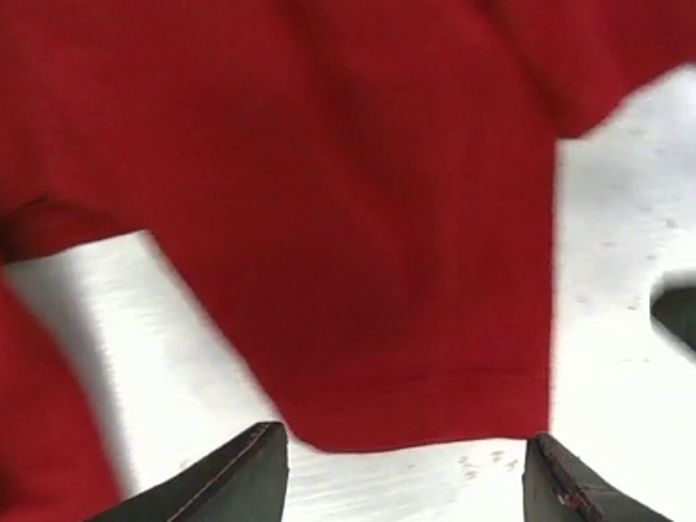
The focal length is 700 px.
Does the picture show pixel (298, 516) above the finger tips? no
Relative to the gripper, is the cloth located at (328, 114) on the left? yes
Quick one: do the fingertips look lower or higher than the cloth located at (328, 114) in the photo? lower
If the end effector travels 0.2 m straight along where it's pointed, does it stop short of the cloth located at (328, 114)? no
